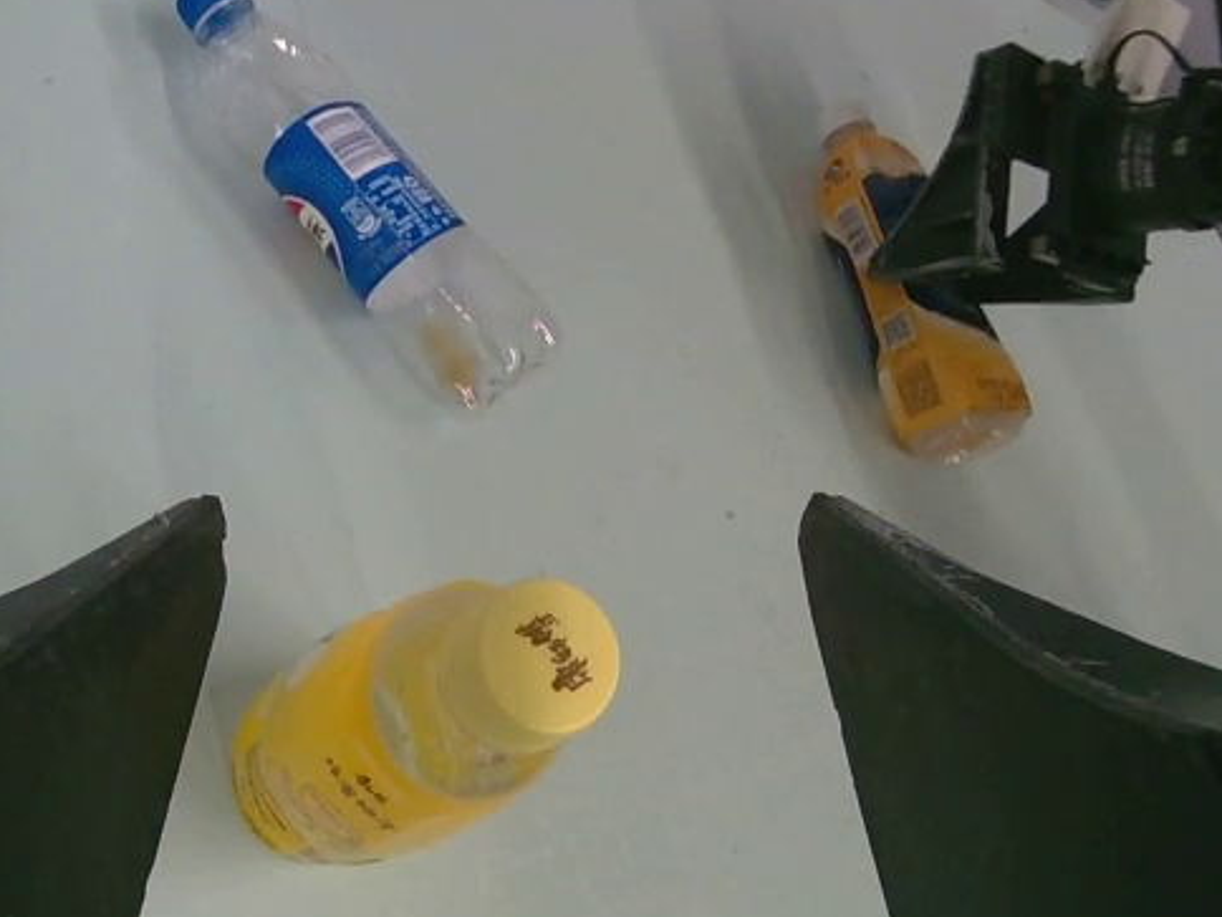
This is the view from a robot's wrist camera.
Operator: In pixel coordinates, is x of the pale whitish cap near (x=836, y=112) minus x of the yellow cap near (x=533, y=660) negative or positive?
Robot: Positive
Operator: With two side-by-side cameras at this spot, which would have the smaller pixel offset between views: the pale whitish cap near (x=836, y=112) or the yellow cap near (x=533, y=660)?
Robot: The pale whitish cap
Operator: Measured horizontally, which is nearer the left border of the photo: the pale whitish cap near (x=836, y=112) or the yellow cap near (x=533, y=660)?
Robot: The yellow cap
